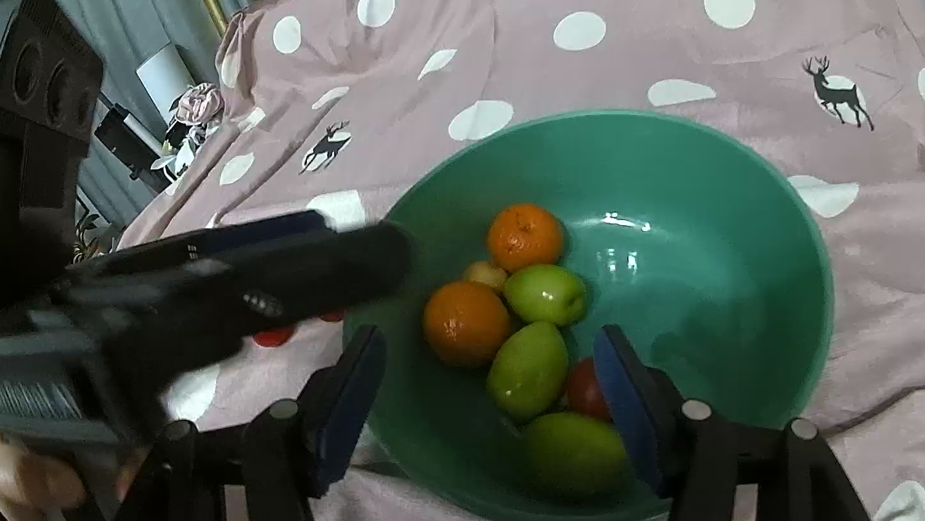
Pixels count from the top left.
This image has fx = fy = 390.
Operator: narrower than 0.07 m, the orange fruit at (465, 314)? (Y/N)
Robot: Y
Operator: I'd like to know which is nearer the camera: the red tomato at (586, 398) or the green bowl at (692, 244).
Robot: red tomato
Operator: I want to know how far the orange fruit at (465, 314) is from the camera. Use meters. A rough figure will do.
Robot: 0.19
